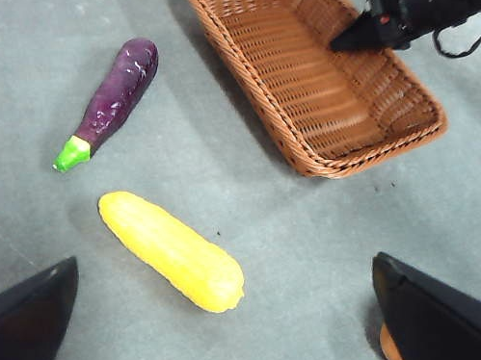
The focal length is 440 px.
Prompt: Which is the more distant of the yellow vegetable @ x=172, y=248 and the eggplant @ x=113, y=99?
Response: The eggplant.

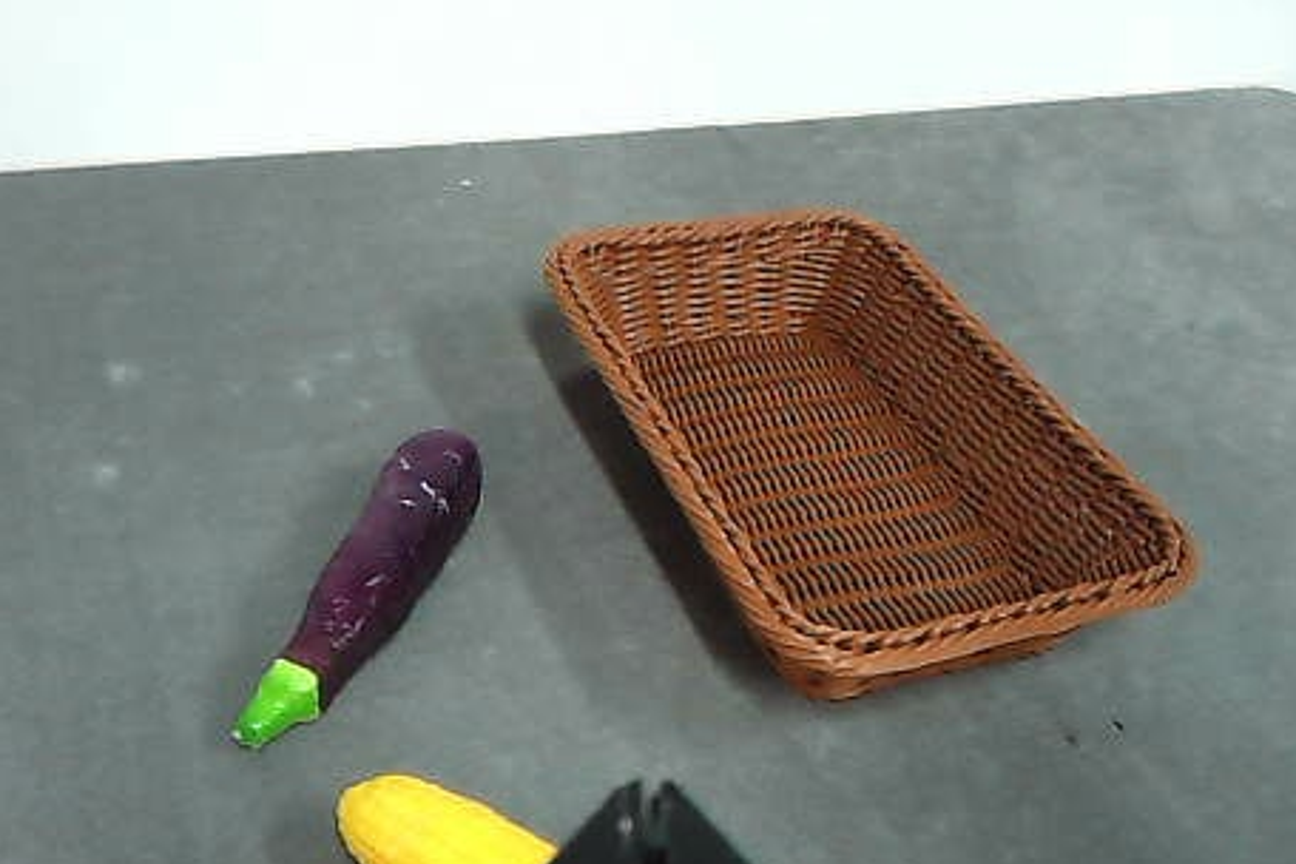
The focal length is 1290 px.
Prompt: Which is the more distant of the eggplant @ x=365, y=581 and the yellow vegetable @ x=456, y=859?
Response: The eggplant.

